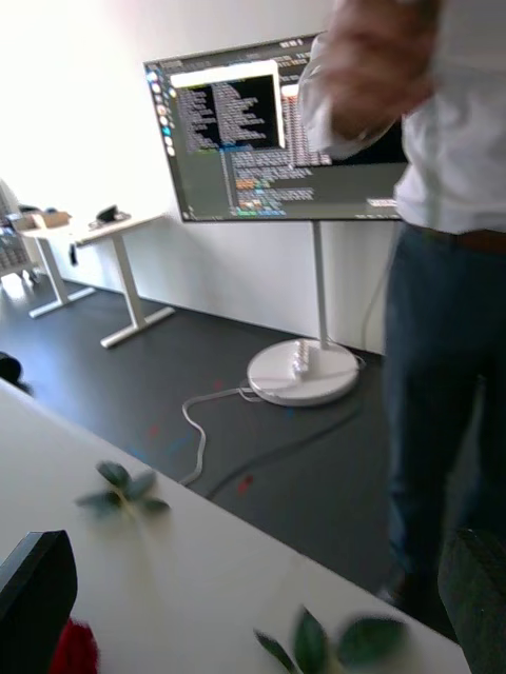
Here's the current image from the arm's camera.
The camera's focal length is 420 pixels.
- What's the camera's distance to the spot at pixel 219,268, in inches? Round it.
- Maybe 102 in.
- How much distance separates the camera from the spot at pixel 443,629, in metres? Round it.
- Around 1.00 m.
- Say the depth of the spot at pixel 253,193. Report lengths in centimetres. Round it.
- I'd estimate 175 cm.
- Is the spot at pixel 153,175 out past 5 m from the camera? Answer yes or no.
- No.
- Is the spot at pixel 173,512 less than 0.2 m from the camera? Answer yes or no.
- No.
